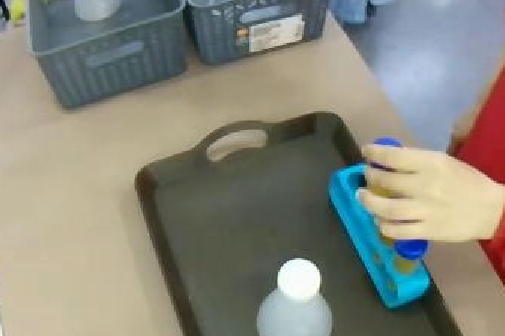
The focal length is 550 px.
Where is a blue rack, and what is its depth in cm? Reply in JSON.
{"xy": [397, 287], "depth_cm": 58.0}
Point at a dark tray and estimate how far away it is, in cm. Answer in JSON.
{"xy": [247, 212], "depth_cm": 67.7}
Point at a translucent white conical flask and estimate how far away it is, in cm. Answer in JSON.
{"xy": [293, 321], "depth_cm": 53.6}
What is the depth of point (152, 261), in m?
0.646
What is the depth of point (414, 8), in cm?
225.8
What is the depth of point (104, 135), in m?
0.731
